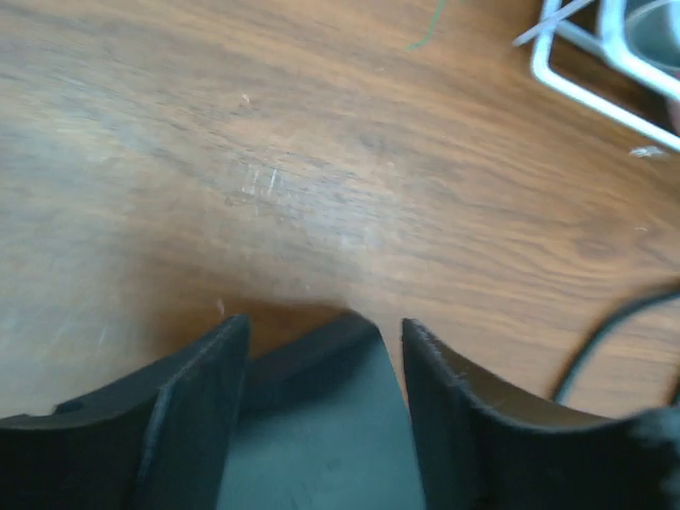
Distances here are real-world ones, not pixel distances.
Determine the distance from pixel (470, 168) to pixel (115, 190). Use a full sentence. The 3D distance between pixel (470, 168) and pixel (115, 190) comes to 14.9 centimetres.
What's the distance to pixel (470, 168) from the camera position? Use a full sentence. The photo places pixel (470, 168) at a depth of 19.4 centimetres.
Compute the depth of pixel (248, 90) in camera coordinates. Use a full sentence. Measured from the camera, pixel (248, 90) is 15.4 centimetres away.
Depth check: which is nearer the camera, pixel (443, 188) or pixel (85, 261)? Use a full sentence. Between pixel (443, 188) and pixel (85, 261), the one more in the foreground is pixel (85, 261).
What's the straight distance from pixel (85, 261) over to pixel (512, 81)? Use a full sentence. Taking depth into account, pixel (85, 261) and pixel (512, 81) are 19.9 centimetres apart.
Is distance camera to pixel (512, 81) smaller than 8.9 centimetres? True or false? false
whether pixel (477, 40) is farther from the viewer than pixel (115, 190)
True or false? true
